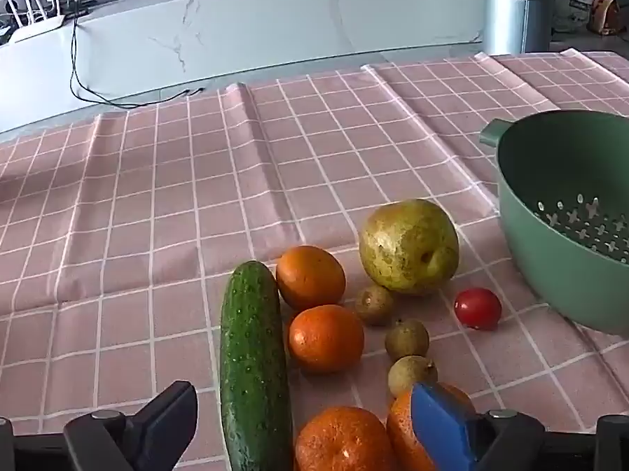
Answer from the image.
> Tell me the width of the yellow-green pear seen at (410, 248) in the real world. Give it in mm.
About 60 mm
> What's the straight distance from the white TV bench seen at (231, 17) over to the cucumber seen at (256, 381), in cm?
About 158.4 cm
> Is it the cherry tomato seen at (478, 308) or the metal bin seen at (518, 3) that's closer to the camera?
The cherry tomato
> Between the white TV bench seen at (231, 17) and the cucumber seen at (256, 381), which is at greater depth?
The white TV bench
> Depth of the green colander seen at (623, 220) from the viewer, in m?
About 0.369 m
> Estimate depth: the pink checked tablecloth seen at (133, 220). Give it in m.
About 0.424 m
